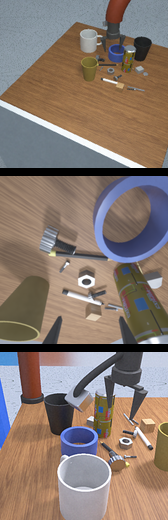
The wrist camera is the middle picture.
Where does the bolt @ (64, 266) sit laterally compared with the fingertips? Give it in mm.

50 mm left

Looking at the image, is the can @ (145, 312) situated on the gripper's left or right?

right

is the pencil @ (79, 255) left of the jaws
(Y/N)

Y

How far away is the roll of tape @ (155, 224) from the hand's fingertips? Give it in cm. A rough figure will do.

15 cm

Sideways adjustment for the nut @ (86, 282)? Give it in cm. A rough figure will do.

1 cm left

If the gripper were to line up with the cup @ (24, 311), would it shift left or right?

left

